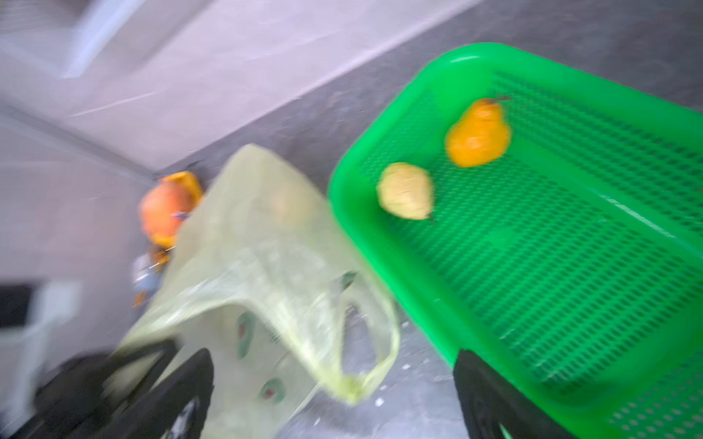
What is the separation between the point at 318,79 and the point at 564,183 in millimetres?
461

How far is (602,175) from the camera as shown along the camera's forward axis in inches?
10.08

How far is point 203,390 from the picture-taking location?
87 millimetres

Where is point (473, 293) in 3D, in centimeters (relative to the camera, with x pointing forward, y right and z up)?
(29.6, 16.3, -8.2)

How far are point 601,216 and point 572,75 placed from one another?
14.2cm

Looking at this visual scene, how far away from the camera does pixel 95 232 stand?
66.3cm

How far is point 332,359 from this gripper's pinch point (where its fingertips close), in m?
0.14

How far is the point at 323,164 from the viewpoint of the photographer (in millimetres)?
461

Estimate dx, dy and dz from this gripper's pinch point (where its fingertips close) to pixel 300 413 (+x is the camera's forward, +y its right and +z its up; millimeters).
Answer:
(256, -56, -208)

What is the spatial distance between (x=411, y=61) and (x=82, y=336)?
935mm

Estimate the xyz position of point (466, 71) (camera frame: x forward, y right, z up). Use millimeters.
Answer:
(295, 154, 166)

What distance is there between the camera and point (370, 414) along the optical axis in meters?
0.31

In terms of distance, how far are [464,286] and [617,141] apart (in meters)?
0.19

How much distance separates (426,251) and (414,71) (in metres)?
0.30

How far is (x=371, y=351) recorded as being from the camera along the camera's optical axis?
333 millimetres

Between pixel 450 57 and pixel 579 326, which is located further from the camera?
pixel 450 57

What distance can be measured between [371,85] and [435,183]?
229mm

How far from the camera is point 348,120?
0.46 meters

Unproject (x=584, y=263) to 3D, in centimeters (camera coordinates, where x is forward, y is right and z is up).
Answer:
(25.9, 25.9, -4.3)

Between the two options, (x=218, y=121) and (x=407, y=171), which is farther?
(x=218, y=121)

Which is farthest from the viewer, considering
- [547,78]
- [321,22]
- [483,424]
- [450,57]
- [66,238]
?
[66,238]

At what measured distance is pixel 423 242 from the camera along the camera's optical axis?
1.108 ft

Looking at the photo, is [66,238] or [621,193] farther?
[66,238]

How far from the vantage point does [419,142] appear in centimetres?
35.1

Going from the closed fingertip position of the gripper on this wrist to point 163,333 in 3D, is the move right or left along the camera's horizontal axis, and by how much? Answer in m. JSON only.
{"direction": "left", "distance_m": 0.180}

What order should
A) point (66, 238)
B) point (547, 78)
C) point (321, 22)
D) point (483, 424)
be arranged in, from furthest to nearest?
point (66, 238)
point (321, 22)
point (547, 78)
point (483, 424)

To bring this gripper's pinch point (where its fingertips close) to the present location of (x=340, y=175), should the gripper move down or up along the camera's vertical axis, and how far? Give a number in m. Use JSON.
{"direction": "up", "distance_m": 0.106}
